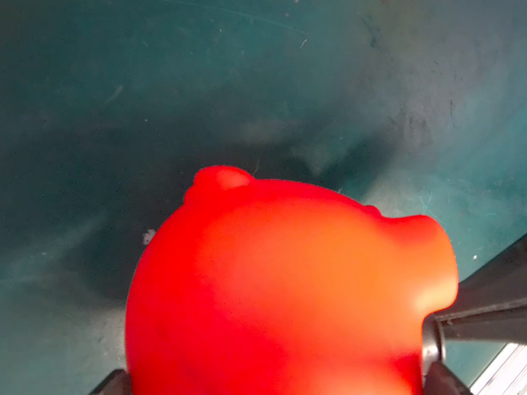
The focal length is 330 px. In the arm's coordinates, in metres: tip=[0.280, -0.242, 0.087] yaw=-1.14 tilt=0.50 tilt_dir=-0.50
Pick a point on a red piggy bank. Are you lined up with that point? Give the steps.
Red piggy bank: at (286, 291)
Where the gripper would land: (277, 358)
Error right in the image ≈ 0.002 m
Error up in the image ≈ 0.020 m
Image right, in the arm's axes = (cos(yaw), sin(yaw)) = (cos(-1.14), sin(-1.14)) = (0.418, -0.909)
Image up, in the arm's axes = (-sin(yaw), cos(yaw)) = (0.909, 0.418)
Move = error right × image right + error up × image up = 0.002 × (0.418, -0.909) + 0.020 × (0.909, 0.418) = (0.019, 0.007) m
New position = tip + move = (0.280, -0.242) + (0.019, 0.007) = (0.299, -0.235) m
Length of the move = √(0.019² + 0.007²) = 0.02025 m
Lined up (within 0.02 m)? 0.02025 ≥ 0.02, so no
